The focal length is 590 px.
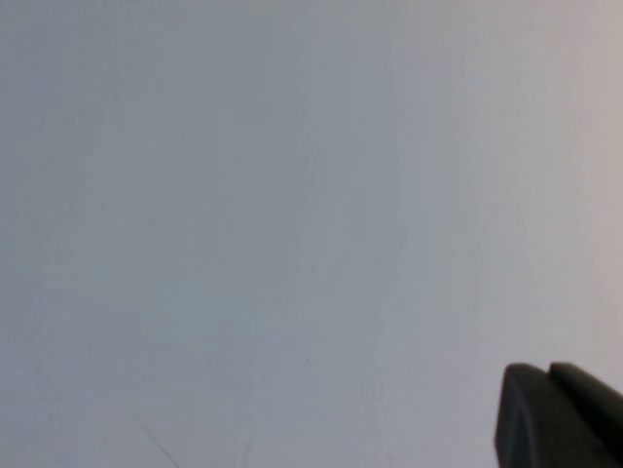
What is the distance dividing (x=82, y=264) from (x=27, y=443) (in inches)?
7.11

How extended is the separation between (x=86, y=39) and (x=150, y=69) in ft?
0.221

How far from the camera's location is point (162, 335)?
0.589 metres

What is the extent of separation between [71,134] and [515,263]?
46.3 cm

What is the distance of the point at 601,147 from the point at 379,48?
25.1cm

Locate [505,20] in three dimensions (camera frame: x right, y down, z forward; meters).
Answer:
(0.203, -0.234, 0.617)

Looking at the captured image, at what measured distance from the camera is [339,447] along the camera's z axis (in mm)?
595

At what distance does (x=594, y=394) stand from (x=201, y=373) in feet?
1.721

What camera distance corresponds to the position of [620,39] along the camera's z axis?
24.47 inches

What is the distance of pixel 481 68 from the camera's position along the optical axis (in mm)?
614

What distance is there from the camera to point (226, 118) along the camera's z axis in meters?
0.595

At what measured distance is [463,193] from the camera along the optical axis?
1.995ft

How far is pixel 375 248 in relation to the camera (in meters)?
0.602

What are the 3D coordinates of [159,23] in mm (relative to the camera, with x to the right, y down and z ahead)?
(-149, -220, 588)

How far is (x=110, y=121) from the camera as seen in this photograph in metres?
0.585

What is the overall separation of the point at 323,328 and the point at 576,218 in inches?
11.17

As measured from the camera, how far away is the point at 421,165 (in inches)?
23.90

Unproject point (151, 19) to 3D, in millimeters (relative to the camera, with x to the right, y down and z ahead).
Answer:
(-156, -223, 587)
